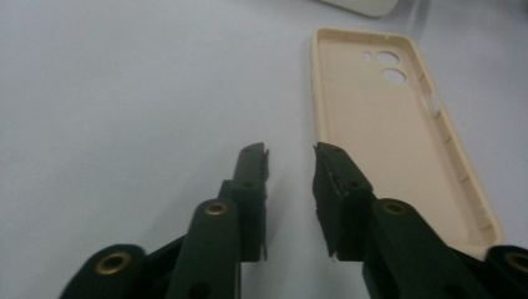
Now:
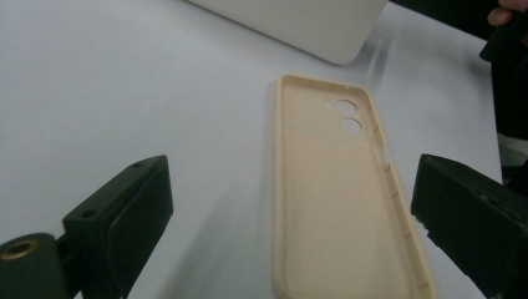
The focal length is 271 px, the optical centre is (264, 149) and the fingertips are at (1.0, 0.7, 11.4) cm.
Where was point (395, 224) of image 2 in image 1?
[449, 170]
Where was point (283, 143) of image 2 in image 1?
[323, 95]
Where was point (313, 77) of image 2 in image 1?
[350, 29]
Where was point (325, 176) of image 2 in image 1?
[370, 125]
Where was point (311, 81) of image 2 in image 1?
[348, 34]
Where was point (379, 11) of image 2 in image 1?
out of view
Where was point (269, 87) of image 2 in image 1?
[304, 44]
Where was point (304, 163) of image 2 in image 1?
[346, 113]
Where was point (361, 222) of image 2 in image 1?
[412, 168]
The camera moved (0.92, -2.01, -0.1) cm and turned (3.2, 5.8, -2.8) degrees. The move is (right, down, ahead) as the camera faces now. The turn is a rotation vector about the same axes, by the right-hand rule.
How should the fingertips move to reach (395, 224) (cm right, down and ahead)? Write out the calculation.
In image 1: (449, 170)
Lens distortion: small
Corrected for the turn = (449, 170) rotated by (-3.2, -5.8, 2.8) degrees = (411, 191)
Disparity in y = 191 - 224 = -33 px
Pixels from centre = 191 - 149 = 42 px
Depth = (focal length * move down - pixels from centre * move ahead) / disparity = (271 * (-2.01) - 42 * (-0.1)) / (-33) = (-544.71 - (-4.2)) / (-33) = -540.51 / (-33) = 16.4 cm
Right of the camera = (x - centre x) * depth / focal length = (395 - 264) * 16.4 / 271 = 7.9 cm
Down from the camera = (y - centre y) * depth / focal length = (224 - 149) * 16.4 / 271 = 4.5 cm
Offset = (right, down, depth) - fingertips = (7.9, 4.5, 16.4) - (1.0, 0.7, 11.4) = (6.9, 3.8, 5.0) cm
If I closed now, would that point be between the fingertips? no
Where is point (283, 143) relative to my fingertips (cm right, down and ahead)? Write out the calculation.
In image 1: (323, 95)
Lens distortion: small
Corrected for the turn = (323, 95) rotated by (-3.2, -5.8, 2.8) degrees = (297, 114)
Disparity in y = 114 - 143 = -29 px
Pixels from centre = 114 - 149 = -35 px
Depth = (focal length * move down - pixels from centre * move ahead) / disparity = (271 * (-2.01) - (-35) * (-0.1)) / (-29) = (-544.71 - 3.5) / (-29) = -548.21 / (-29) = 18.9 cm
Right of the camera = (x - centre x) * depth / focal length = (283 - 264) * 18.9 / 271 = 1.3 cm
Down from the camera = (y - centre y) * depth / focal length = (143 - 149) * 18.9 / 271 = -0.4 cm
Offset = (right, down, depth) - fingertips = (1.3, -0.4, 18.9) - (1.0, 0.7, 11.4) = (0.3, -1.1, 7.5) cm
If I closed now, would that point be between the fingertips? no
